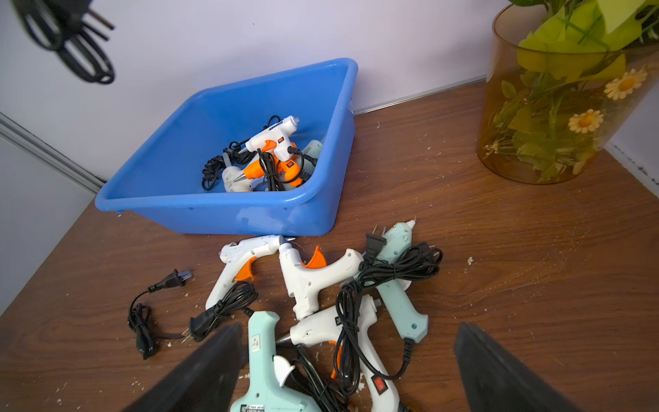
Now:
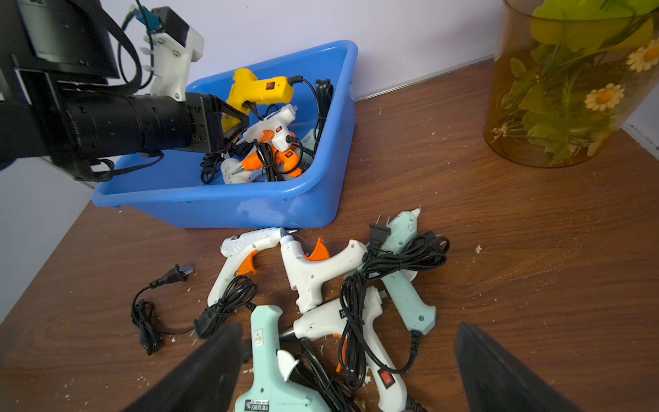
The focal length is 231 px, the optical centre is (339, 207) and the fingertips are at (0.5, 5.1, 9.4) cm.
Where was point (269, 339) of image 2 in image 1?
[266, 345]
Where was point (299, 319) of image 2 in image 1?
[296, 326]
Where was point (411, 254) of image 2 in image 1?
[405, 264]
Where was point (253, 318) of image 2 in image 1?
[250, 324]
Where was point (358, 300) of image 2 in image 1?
[354, 308]
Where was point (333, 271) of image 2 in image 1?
[330, 279]
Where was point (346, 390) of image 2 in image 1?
[340, 397]
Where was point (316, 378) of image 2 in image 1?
[311, 384]
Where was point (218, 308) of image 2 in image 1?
[217, 308]
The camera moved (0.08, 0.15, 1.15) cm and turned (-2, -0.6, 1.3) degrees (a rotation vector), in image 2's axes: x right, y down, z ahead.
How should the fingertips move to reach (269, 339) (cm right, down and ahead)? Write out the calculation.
In image 1: (266, 345)
Lens distortion: small
With the camera's turn undone = (266, 345) rotated by (2, 0.6, -1.3) degrees = (273, 335)
Parallax in x = 273 - 269 = 4 px, too small to triangulate
Estimated depth ≈ 25.7 cm
Right of the camera ≈ -7.8 cm
Down from the camera ≈ 13.8 cm
Offset = (right, down, depth) - fingertips = (-7.8, 13.8, 25.7) - (0.5, 5.1, 9.4) = (-8.3, 8.7, 16.3) cm
Would closing now pinch that exact spot? no
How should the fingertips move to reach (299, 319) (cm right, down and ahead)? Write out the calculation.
In image 1: (296, 326)
Lens distortion: small
With the camera's turn undone = (296, 326) rotated by (2, 0.6, -1.3) degrees = (302, 317)
Parallax in x = 302 - 299 = 3 px, too small to triangulate
Estimated depth ≈ 27.4 cm
Right of the camera ≈ -4.7 cm
Down from the camera ≈ 12.5 cm
Offset = (right, down, depth) - fingertips = (-4.7, 12.5, 27.4) - (0.5, 5.1, 9.4) = (-5.2, 7.4, 18.0) cm
Would closing now pinch that exact spot? no
